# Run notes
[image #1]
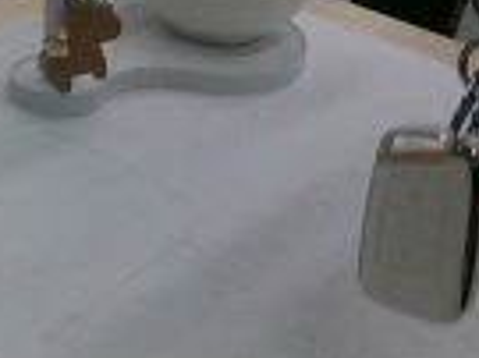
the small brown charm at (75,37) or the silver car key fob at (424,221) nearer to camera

The silver car key fob is nearer.

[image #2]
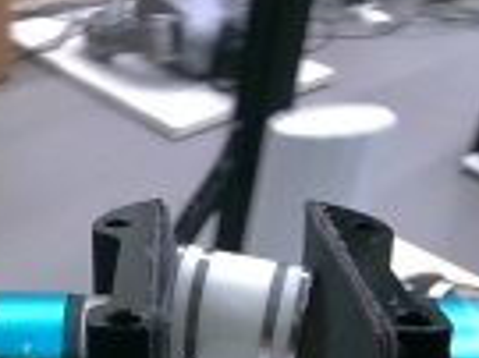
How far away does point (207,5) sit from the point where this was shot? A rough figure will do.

224 cm.

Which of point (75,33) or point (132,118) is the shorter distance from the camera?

Point (132,118) is closer to the camera.

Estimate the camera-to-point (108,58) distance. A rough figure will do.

Around 234 cm.

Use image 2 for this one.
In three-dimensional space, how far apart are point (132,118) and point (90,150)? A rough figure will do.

Best guess: 22 cm.

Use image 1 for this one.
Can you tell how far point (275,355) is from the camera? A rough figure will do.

32 cm from the camera.

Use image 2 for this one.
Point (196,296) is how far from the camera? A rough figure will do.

It's about 10 cm away.

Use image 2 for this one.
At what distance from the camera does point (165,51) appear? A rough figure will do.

The depth is 223 cm.

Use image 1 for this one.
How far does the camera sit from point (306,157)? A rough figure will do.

Approximately 47 cm.

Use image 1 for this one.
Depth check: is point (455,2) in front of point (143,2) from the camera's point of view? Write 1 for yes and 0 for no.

0

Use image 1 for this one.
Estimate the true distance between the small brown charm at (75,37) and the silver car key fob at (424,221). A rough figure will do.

Around 25 cm.

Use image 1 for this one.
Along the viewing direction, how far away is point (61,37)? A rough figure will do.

It's about 43 cm away.

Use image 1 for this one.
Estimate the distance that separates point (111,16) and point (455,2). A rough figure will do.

About 188 cm, straight-line.

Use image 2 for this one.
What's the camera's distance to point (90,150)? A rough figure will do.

Maybe 192 cm.

